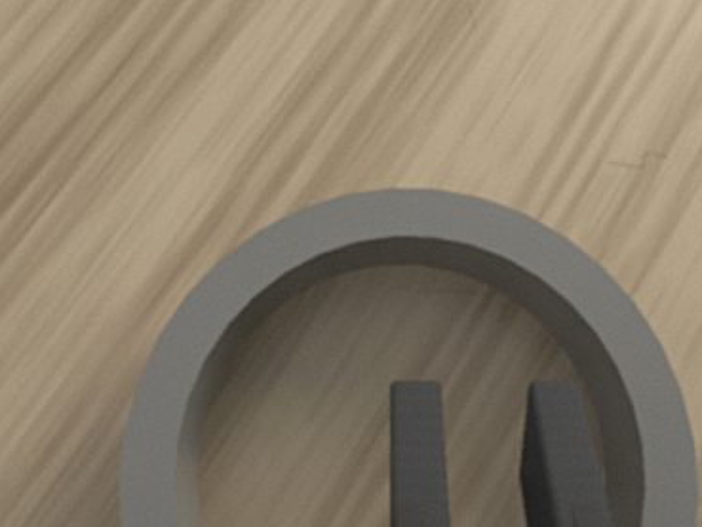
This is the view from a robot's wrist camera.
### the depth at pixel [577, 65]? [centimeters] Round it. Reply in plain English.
19 centimeters.

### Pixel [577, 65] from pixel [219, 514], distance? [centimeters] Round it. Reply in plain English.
Just about 12 centimeters.

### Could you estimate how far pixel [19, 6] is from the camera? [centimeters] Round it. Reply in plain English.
It's 19 centimeters away.

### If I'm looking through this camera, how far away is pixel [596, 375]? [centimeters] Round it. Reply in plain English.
Its depth is about 17 centimeters.

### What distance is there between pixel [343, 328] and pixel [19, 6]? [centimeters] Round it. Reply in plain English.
Close to 10 centimeters.

